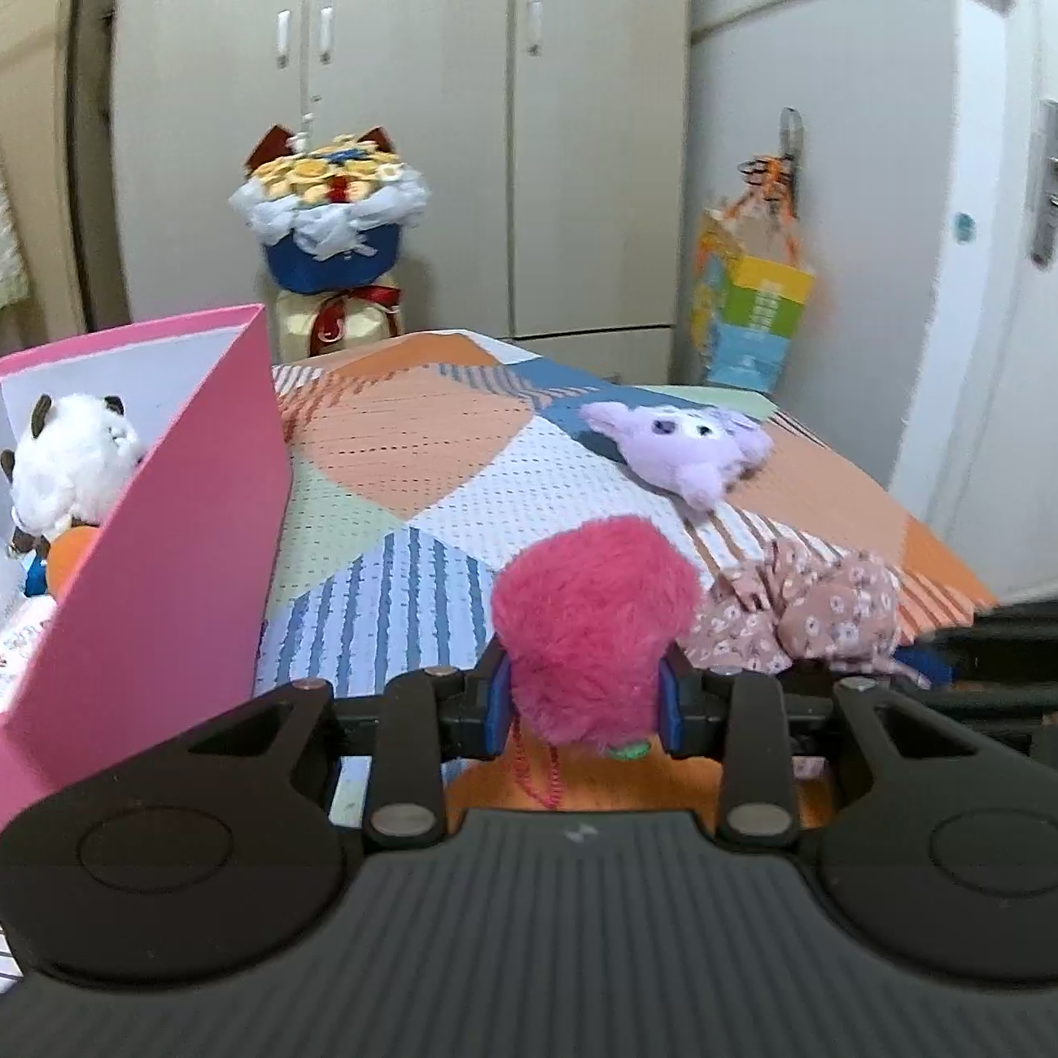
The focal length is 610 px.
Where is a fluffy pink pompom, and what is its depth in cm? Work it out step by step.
Location: (593, 627)
Edges: (510, 657), (694, 611)
Span in the image = √((694 - 510)² + (657 - 611)²) = 190 px
Actual span ≈ 4.2 cm
Depth = focal length · actual span / span in the image = 610 · 4.2 / 190 = 13.5 cm
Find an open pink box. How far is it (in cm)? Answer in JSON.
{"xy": [156, 570], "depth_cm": 13.2}
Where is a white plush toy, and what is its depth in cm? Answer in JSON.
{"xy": [75, 465], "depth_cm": 19.8}
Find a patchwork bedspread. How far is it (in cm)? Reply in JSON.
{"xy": [441, 456], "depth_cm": 36.4}
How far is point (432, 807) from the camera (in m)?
0.06
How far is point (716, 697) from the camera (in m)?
0.10
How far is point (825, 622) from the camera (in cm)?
17.2
